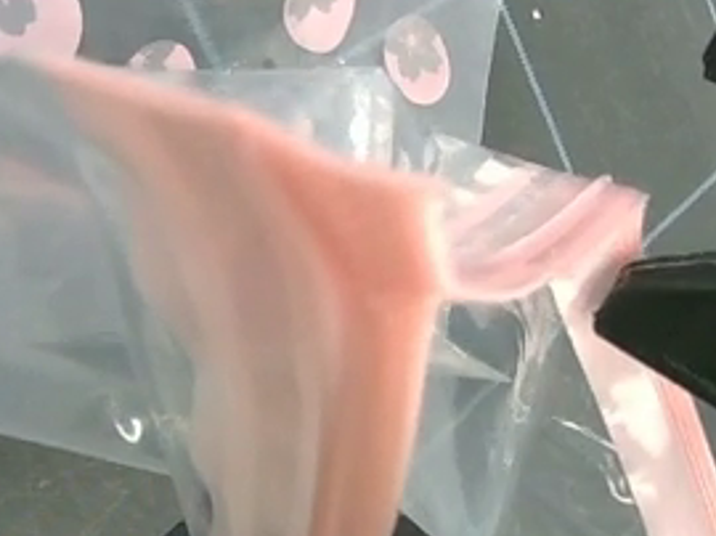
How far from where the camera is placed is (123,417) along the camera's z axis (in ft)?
0.798

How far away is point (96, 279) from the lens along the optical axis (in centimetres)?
23.8

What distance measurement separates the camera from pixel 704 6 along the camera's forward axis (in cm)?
39.5

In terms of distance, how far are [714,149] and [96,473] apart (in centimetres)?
26.5

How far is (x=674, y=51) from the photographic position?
38.2 cm

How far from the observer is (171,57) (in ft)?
0.843

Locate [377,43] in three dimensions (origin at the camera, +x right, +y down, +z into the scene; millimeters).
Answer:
(5, -63, 297)

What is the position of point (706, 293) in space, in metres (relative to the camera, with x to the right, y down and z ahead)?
(0.047, 0.003, 0.141)

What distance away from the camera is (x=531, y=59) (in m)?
0.336

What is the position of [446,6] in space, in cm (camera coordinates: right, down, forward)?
(2.6, -7.8, 31.5)

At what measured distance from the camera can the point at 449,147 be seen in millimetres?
306

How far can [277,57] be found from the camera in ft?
0.906

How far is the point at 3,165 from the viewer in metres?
0.227
